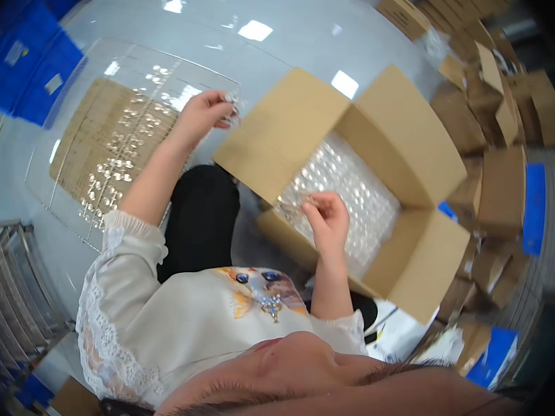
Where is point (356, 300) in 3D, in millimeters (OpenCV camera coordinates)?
(252, 288, 596)

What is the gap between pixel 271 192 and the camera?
0.42 meters

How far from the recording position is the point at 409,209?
0.64 m

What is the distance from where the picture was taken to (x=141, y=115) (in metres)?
0.42

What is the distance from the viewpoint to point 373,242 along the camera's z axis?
65.8cm

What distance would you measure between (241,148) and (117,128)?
34.0 centimetres

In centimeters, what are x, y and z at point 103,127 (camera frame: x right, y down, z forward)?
(-44.9, -21.2, 39.0)

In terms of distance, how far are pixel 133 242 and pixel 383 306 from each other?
799 millimetres

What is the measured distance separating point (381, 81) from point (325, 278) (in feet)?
1.47

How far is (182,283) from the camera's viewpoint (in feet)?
0.85

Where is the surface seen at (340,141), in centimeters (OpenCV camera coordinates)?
(19.6, -20.2, 61.8)

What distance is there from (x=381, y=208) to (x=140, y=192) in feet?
2.22

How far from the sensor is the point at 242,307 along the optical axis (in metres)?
0.28

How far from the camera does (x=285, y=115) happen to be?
432 mm

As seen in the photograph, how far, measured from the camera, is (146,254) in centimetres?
27.5

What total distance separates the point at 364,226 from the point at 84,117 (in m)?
0.91

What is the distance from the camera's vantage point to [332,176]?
609mm

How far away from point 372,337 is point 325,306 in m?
0.54
